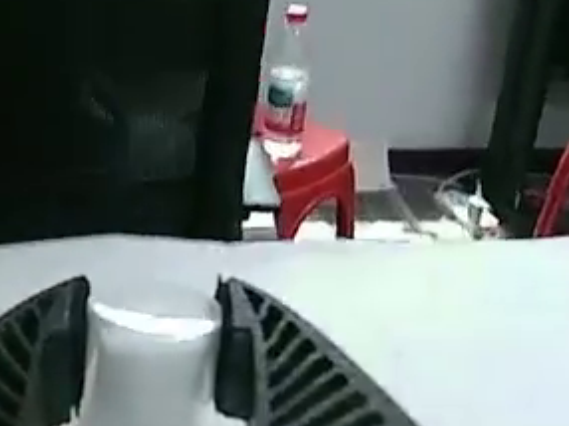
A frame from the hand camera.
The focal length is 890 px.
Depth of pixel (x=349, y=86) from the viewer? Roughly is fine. approx. 2050 mm
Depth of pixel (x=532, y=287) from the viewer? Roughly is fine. approx. 519 mm
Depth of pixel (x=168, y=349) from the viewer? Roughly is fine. approx. 127 mm
